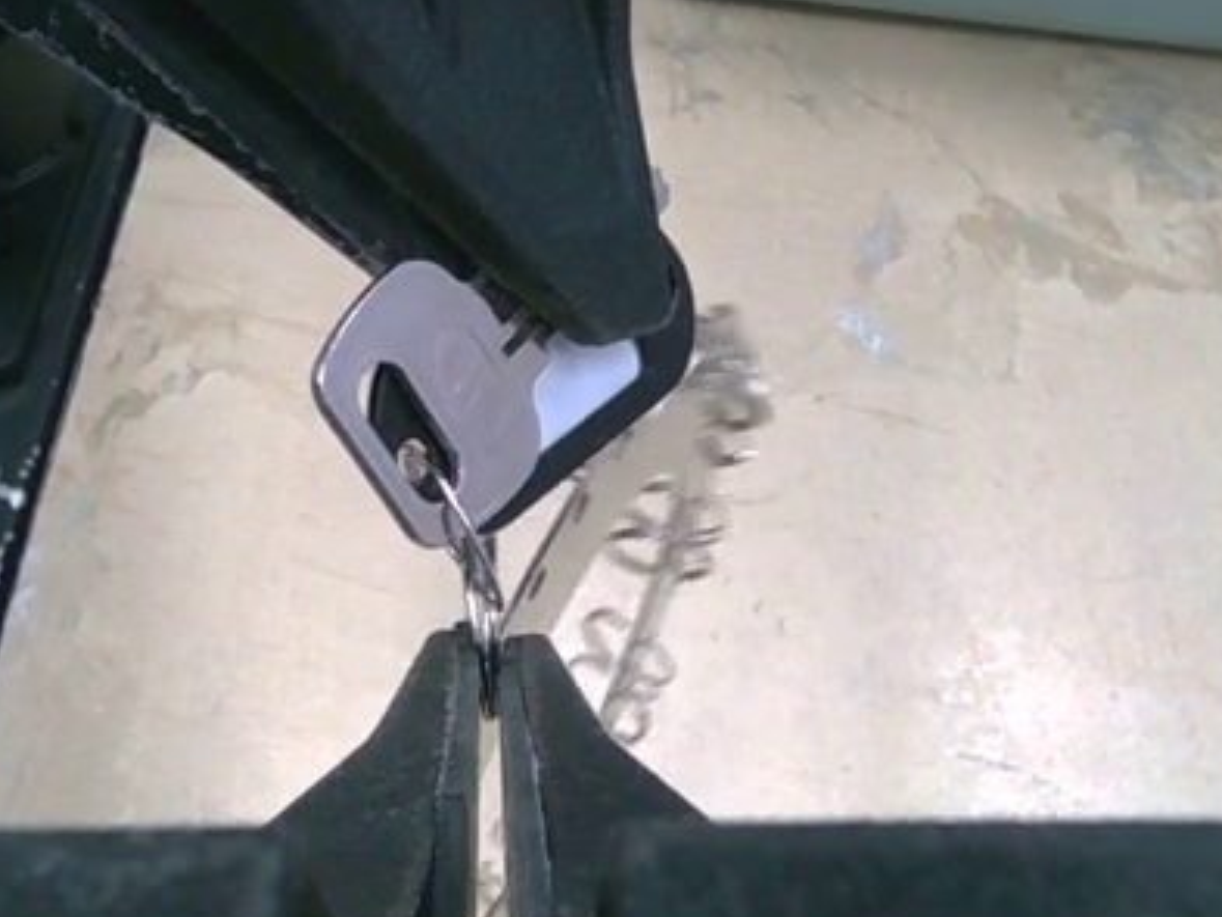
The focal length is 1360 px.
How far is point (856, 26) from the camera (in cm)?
51.6
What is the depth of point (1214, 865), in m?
0.03
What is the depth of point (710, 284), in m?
0.44
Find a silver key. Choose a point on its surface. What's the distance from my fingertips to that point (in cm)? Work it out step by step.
Where the fingertips would meet: at (492, 621), depth ≈ 14.8 cm
Silver key: at (415, 331), depth ≈ 12.6 cm
Ahead = object depth - fingertip depth = 12.6 - 14.8 = -2.2 cm
Right of the fingertips ≈ -0.7 cm
Down from the fingertips ≈ -3.1 cm
Total distance = sqrt(ahead^2 + right^2 + down^2) = sqrt((-2.2)^2 + (-0.7)^2 + (-3.1)^2) = 3.9 cm
